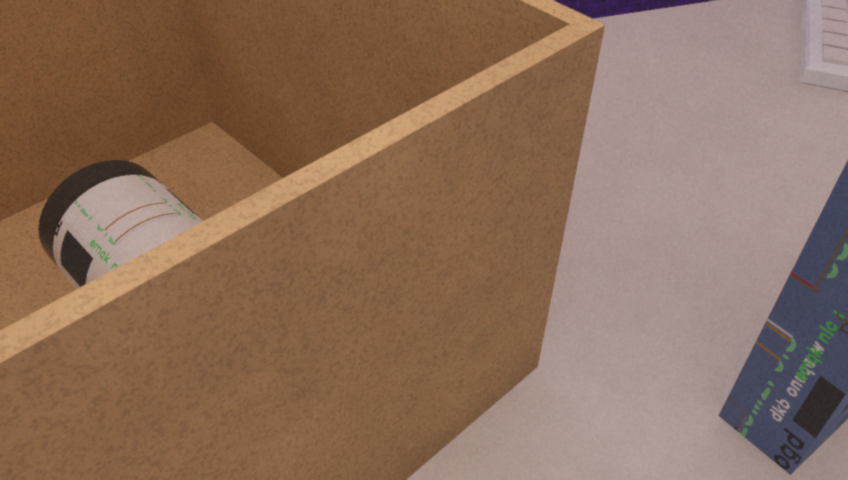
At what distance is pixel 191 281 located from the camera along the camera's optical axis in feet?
0.543

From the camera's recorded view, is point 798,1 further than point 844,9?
Yes

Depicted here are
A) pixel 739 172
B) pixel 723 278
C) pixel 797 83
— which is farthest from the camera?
pixel 797 83

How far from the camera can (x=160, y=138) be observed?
1.487 ft

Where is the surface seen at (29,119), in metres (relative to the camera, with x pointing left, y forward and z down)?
(0.198, 0.391, -0.060)

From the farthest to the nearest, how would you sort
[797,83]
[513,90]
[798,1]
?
[798,1] → [797,83] → [513,90]

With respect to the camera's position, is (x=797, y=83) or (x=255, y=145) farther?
(x=797, y=83)

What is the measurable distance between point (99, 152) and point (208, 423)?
11.04 inches

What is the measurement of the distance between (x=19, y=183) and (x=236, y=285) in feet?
0.941

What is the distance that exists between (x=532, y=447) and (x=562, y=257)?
113 mm

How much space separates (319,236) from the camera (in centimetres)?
18.8

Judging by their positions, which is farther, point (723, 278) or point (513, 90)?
point (723, 278)

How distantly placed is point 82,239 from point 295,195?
0.190 meters

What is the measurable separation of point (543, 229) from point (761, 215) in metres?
0.205

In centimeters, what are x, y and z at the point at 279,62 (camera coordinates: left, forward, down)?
(6.9, 37.5, -8.5)

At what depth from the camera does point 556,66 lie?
225mm

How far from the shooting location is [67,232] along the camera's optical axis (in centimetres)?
33.2

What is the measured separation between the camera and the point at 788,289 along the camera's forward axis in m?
0.274

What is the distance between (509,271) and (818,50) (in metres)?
0.367

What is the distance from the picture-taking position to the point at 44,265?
0.387m

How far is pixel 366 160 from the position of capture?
0.186 meters

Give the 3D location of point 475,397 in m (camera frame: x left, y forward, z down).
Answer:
(-0.021, 0.317, 0.064)

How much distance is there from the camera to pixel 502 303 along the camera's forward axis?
0.286 m
